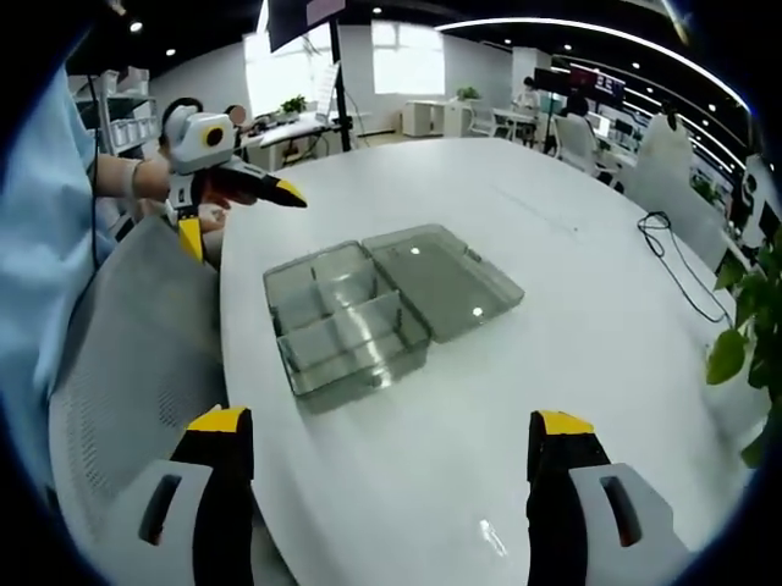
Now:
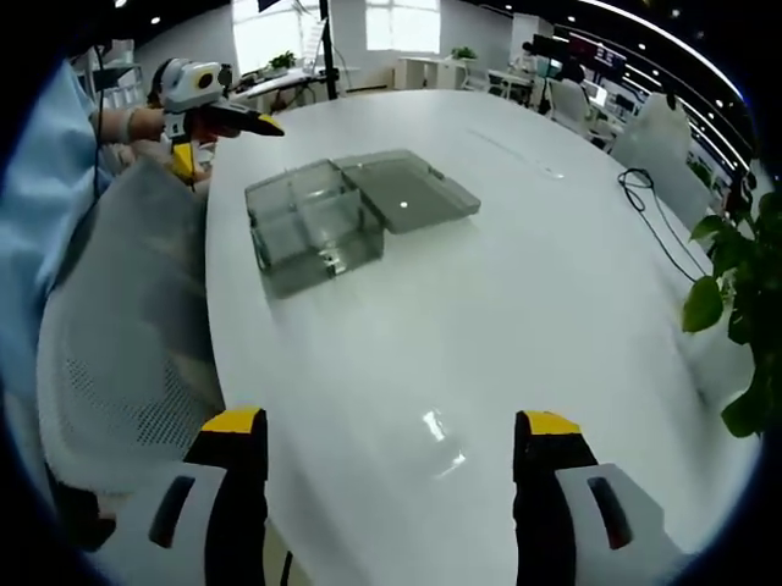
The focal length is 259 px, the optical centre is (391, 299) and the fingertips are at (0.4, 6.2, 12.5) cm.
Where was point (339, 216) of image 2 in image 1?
[372, 311]
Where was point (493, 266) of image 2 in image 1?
[538, 363]
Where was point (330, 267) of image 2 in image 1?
[369, 383]
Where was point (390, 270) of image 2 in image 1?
[433, 379]
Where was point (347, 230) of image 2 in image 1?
[382, 328]
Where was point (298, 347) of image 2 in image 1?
[341, 470]
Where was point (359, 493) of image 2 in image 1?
out of view
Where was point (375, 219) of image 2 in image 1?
[419, 326]
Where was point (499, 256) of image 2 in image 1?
[543, 350]
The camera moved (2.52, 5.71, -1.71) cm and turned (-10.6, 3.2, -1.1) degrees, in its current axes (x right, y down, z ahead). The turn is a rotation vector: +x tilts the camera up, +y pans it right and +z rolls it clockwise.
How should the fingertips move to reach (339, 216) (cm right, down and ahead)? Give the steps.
Match in image 1: (372, 311)
Lens distortion: too large to triangulate
Estimated depth ≈ 24.7 cm
Right of the camera ≈ -5.3 cm
Down from the camera ≈ -8.3 cm
From the fingertips = (right, down, depth) − fingertips = (-5.3, -8.3, 24.7) − (0.4, 6.2, 12.5) = (-5.7, -14.5, 12.2) cm
Between the fingers? no
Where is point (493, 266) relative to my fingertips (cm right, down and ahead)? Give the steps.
Match in image 1: (538, 363)
Lens distortion: too large to triangulate
Estimated depth ≈ 25.0 cm
Right of the camera ≈ 10.4 cm
Down from the camera ≈ -3.3 cm
From the fingertips = (right, down, depth) − fingertips = (10.4, -3.3, 25.0) − (0.4, 6.2, 12.5) = (10.0, -9.5, 12.5) cm
Between the fingers? no
